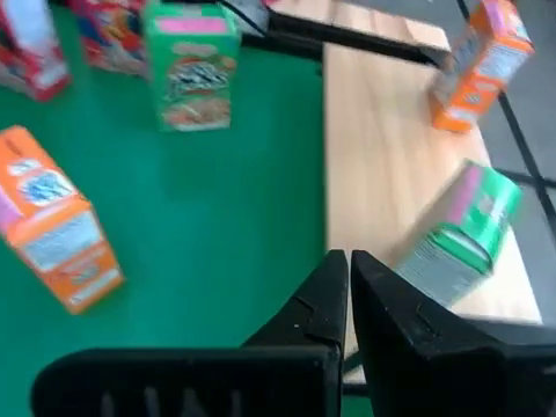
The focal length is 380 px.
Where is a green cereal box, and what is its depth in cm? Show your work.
Pixel: (191, 33)
Endpoints: (151, 65), (235, 65)
Apparent size = 235 - 151 = 84 px
Real size: about 7.4 cm
Depth = focal length * real size / apparent size = 380 * 7.4 / 84 = 33.5 cm
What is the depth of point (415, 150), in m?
0.42
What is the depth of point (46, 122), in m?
0.37
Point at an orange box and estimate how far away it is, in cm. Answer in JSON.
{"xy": [37, 210], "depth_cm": 19.8}
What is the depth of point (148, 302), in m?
0.30
